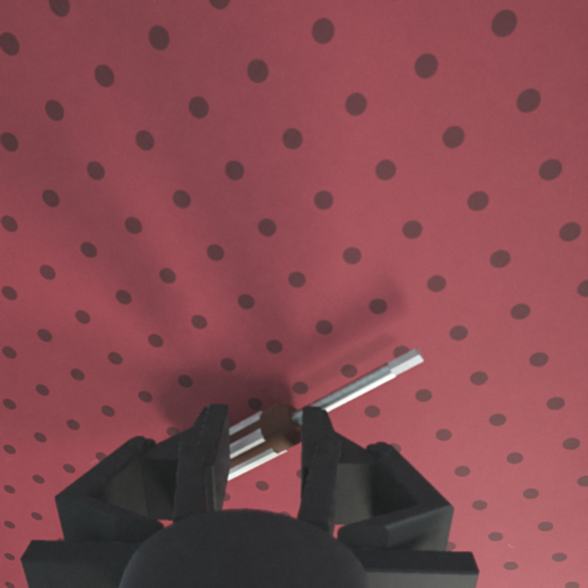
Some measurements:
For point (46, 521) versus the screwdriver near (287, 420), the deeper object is point (46, 521).
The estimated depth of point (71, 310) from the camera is 6 inches.
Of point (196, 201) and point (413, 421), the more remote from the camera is point (413, 421).
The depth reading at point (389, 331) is 6 inches.
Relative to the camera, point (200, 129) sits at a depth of 5 inches.
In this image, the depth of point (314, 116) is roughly 5 inches.
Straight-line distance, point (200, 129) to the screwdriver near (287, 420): 4 inches.
